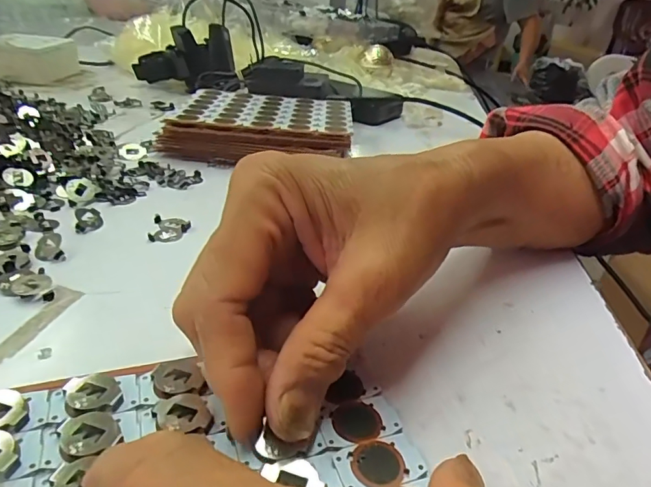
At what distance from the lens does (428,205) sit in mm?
173

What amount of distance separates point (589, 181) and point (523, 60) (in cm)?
221.5

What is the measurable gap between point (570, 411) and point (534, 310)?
6.9 centimetres

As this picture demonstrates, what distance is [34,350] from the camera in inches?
7.76

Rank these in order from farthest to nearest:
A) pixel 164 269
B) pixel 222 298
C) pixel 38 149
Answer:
pixel 38 149 → pixel 164 269 → pixel 222 298

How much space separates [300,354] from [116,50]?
2.077 feet

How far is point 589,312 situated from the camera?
10.06 inches

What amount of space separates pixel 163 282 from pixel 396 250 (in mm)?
138

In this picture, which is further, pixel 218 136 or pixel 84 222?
pixel 218 136

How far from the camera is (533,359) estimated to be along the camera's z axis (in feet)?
0.715

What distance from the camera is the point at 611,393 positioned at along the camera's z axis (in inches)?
8.01

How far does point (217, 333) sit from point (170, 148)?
27.0 centimetres

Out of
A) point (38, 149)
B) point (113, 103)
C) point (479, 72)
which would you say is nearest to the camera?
point (38, 149)

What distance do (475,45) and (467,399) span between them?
2.550 meters

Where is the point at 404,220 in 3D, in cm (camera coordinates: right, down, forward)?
(2.8, -0.8, 16.8)

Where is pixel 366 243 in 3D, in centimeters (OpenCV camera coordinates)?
(1.4, 0.0, 16.5)

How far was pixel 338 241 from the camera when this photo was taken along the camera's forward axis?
16.8 centimetres

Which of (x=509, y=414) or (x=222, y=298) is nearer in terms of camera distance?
(x=222, y=298)

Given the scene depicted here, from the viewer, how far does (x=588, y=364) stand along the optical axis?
0.717 ft

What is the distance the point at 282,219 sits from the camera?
163 mm

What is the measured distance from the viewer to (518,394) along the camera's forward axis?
197 millimetres

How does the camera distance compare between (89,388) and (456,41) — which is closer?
(89,388)

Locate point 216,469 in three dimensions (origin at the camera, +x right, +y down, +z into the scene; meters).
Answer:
(-0.023, 0.048, 0.101)
